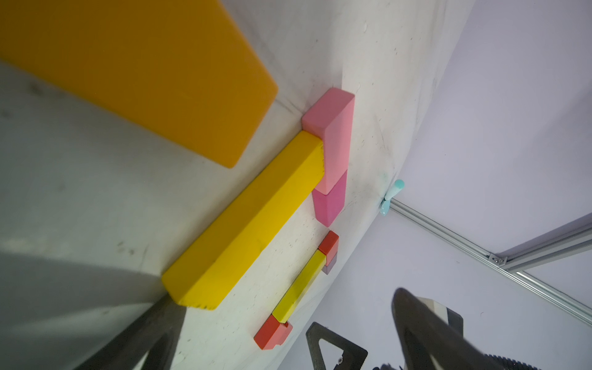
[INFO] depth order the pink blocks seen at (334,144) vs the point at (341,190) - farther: the point at (341,190)
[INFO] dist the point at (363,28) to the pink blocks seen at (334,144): 61 mm
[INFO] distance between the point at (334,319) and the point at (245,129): 748 mm
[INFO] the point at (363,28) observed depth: 114 mm
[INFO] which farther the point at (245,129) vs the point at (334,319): the point at (334,319)
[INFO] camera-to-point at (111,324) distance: 75 mm
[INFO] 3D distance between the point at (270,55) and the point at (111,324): 108 mm
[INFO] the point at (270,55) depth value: 75 mm
